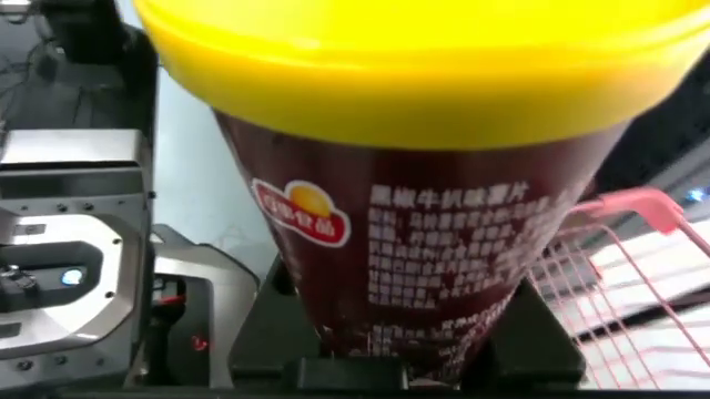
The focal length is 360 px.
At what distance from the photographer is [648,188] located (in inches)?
14.35

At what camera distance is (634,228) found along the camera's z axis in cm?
43.8

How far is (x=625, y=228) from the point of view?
0.44 metres

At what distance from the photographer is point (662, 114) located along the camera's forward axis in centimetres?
35.3

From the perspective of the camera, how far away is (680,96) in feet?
1.10
